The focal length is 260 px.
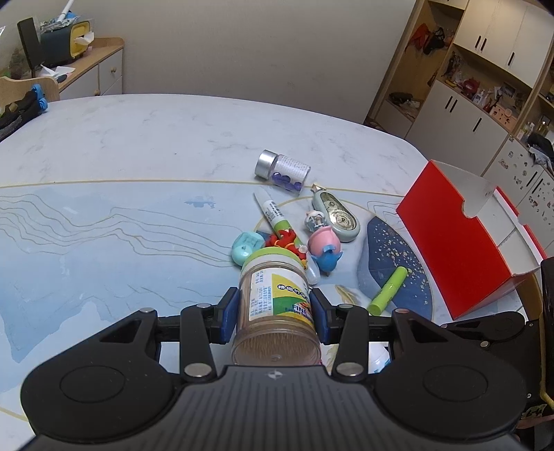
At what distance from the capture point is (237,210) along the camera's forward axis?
0.31m

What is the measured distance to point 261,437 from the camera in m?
0.04

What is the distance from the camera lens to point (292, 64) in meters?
1.02

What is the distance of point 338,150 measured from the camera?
48.3 cm

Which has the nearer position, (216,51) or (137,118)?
(137,118)

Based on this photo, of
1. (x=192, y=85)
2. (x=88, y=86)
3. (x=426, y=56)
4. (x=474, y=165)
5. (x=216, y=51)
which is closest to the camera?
(x=88, y=86)

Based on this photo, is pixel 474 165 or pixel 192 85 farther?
pixel 474 165

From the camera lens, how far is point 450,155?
6.089ft

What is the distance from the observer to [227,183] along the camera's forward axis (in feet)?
1.10

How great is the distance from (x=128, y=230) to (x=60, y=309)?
11.3 centimetres

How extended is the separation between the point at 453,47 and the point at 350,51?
1736 millimetres

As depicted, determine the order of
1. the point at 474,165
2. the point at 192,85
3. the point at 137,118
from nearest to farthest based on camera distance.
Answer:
1. the point at 137,118
2. the point at 192,85
3. the point at 474,165

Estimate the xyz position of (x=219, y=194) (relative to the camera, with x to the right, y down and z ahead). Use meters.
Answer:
(-0.069, -0.046, 0.315)

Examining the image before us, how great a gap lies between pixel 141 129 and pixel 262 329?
1.341 ft

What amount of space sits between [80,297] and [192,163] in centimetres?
23.3

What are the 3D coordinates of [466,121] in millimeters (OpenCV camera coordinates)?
(1667, -951, 1634)

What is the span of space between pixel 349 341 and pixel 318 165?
37.8cm

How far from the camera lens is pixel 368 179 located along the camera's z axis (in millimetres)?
441

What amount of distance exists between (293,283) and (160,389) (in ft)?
0.30

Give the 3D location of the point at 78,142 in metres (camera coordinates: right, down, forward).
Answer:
(-0.321, -0.145, 0.316)

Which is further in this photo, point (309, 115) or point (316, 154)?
point (309, 115)

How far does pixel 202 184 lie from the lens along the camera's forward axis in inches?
12.65

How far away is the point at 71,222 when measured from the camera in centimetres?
22.9
